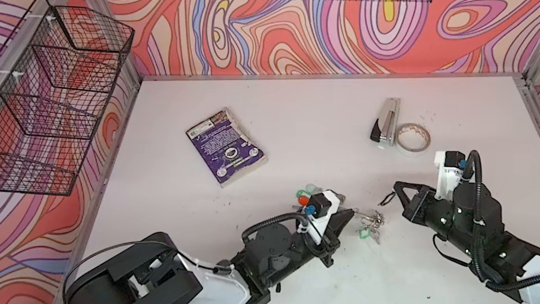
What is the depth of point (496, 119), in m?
1.154
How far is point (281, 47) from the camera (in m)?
1.206
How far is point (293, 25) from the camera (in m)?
1.158
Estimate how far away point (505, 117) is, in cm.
115.7
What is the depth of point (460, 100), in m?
1.187
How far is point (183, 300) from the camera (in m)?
0.469
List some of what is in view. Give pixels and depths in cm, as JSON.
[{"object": "silver black stapler", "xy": [383, 131], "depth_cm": 108.3}, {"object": "clear tape roll", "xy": [413, 139], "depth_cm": 109.2}]
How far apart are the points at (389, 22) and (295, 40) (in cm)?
26.8
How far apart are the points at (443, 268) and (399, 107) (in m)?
0.451
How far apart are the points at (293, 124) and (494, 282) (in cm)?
64.5
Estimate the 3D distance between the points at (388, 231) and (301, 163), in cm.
26.8
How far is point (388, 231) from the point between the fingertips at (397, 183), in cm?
16.1
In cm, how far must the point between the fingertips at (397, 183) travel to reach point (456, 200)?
20.0
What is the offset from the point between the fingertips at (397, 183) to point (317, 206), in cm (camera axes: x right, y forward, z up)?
-15.9, -14.7, -1.5
